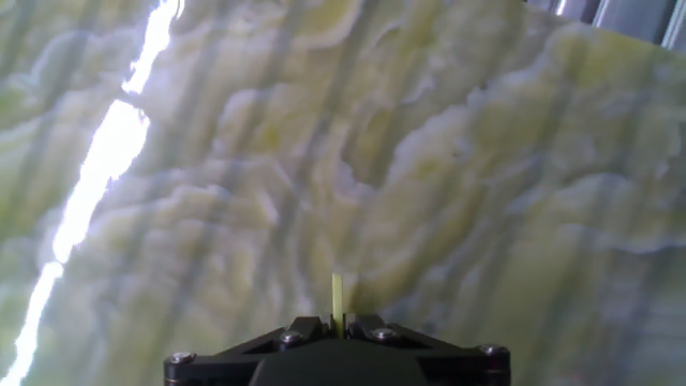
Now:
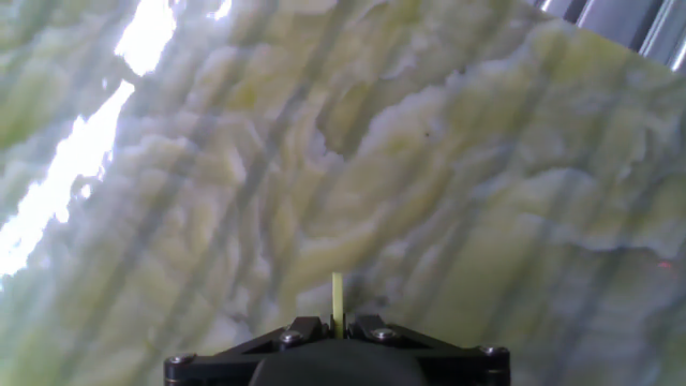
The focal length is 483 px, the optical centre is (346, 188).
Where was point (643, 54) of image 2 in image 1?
[667, 46]
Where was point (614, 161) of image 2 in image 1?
[650, 160]
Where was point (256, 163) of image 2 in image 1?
[287, 202]
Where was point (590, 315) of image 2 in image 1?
[642, 320]
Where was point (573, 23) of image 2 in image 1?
[590, 23]
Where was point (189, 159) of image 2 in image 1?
[221, 205]
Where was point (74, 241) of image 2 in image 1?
[118, 298]
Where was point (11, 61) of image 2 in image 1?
[36, 129]
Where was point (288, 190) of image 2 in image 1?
[322, 225]
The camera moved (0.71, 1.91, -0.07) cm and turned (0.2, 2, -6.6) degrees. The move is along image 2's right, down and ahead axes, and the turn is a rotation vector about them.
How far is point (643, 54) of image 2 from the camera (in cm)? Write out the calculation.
Match in image 1: (667, 46)
Lens distortion: small
Without the rotation = (667, 46) rotated by (-0.2, -2, 6.6) degrees = (657, 87)
Shift in y = 87 - 54 = 33 px
Pixels from centre = 87 - 188 = -101 px
Depth = (focal length · move down - pixels from centre · move ahead) / shift = (483 · 1.91 - (-101) · (-0.07)) / 33 = (922.53 - 7.07) / 33 = 915.46 / 33 = 27.7 cm
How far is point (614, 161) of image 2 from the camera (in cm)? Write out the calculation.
Match in image 1: (650, 160)
Lens distortion: small
Without the rotation = (650, 160) rotated by (-0.2, -2, 6.6) degrees = (628, 196)
Shift in y = 196 - 161 = 35 px
Pixels from centre = 196 - 188 = 8 px
Depth = (focal length · move down - pixels from centre · move ahead) / shift = (483 · 1.91 - 8 · (-0.07)) / 35 = (922.53 - (-0.56)) / 35 = 923.09 / 35 = 26.4 cm
